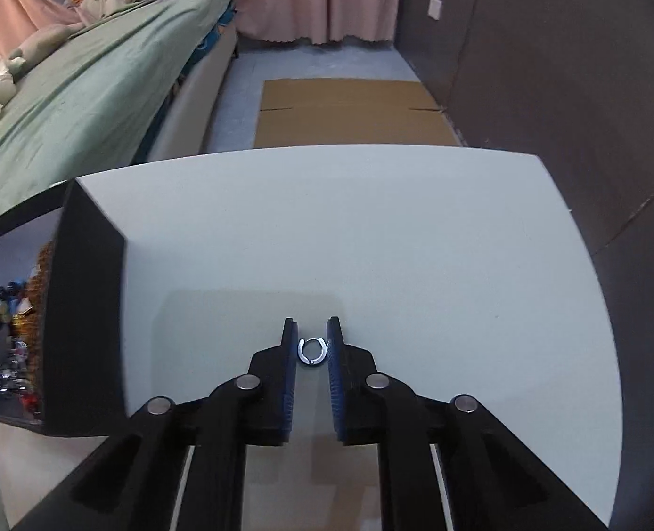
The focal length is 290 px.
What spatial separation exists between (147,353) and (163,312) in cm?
2.3

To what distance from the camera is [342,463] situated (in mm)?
102

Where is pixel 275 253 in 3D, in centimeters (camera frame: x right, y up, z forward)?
(-2.6, 0.6, 14.6)

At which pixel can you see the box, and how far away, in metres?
(86, 283), 0.096 metres

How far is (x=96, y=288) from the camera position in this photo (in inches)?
4.08

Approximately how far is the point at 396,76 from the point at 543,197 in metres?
1.187

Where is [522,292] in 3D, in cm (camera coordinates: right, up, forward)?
(11.1, -1.6, 13.7)

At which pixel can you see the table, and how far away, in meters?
(403, 235), 0.153 meters

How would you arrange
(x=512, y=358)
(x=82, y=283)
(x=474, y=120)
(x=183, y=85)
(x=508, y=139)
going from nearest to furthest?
1. (x=82, y=283)
2. (x=512, y=358)
3. (x=183, y=85)
4. (x=508, y=139)
5. (x=474, y=120)

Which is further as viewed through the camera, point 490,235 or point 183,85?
point 183,85

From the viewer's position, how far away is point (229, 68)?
108.2 centimetres

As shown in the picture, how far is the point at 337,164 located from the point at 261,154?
51 mm

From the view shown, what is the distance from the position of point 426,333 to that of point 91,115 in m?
0.426

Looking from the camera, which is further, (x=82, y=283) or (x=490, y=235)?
(x=490, y=235)

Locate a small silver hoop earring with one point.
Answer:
(310, 350)

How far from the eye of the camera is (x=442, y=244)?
15.0 centimetres

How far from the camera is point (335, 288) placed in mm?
138

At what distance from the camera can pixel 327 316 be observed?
132 mm

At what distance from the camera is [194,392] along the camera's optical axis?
0.368 ft

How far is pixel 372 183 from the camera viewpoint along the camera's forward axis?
169 millimetres
